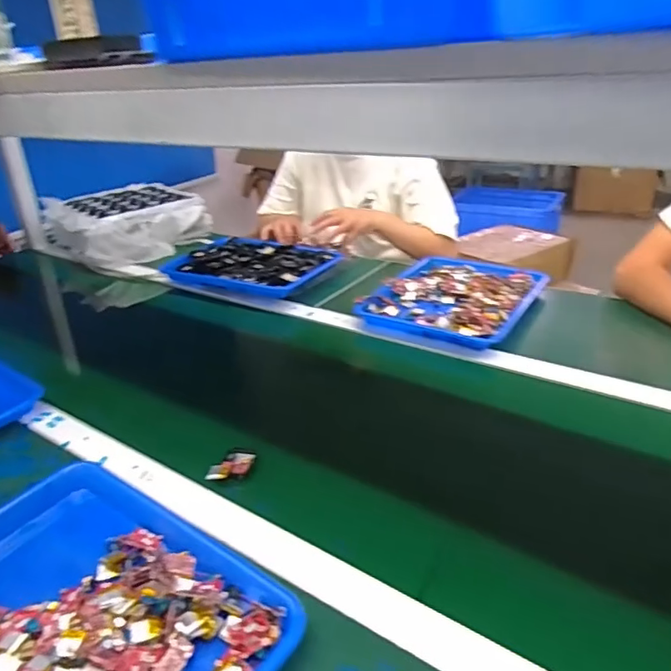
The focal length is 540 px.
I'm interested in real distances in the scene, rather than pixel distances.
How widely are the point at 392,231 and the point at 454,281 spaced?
252mm

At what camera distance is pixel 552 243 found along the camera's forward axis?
231.9 cm

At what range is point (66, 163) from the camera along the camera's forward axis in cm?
129.3

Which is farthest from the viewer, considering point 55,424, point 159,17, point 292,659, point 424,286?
point 424,286

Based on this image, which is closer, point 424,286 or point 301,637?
point 301,637

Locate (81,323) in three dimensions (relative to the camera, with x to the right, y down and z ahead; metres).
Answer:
(-0.710, -0.035, 1.462)

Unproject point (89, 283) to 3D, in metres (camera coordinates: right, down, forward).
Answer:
(-0.577, -0.123, 1.226)

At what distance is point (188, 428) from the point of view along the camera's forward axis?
921 millimetres

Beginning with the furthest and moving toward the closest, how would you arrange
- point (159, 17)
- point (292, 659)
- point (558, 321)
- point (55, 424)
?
point (558, 321)
point (55, 424)
point (292, 659)
point (159, 17)

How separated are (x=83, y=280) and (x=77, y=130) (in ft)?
2.76

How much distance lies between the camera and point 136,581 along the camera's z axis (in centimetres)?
45.0

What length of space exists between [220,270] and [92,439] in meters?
0.47

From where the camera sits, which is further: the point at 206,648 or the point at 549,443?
the point at 549,443

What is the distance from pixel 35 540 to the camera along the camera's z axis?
549mm

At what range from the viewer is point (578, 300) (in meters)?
0.90

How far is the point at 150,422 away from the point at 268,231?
50.8 centimetres

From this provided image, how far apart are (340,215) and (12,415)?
2.350 ft

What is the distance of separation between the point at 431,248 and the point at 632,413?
52.3 cm

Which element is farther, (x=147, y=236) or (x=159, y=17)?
(x=147, y=236)

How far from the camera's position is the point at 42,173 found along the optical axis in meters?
1.25

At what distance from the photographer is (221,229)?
2.32 metres

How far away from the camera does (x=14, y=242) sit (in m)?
1.26

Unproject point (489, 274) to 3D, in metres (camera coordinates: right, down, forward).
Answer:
(0.280, -0.114, 0.991)
